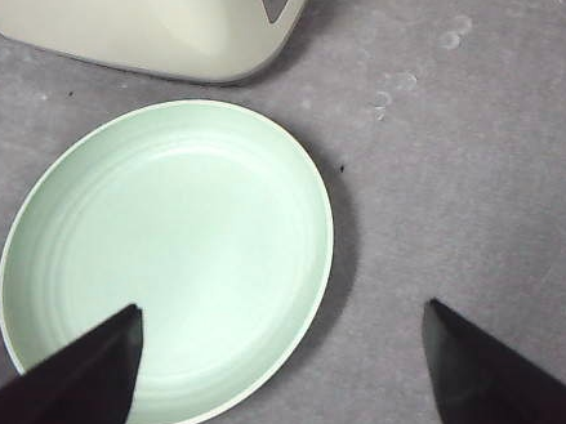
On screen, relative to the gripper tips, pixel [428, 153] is higher.
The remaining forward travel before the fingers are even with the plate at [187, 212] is 23.1cm.
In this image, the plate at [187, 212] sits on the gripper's left.
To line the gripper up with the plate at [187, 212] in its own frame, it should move 6.0cm left and 7.9cm down.
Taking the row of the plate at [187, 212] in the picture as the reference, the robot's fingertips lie below it.
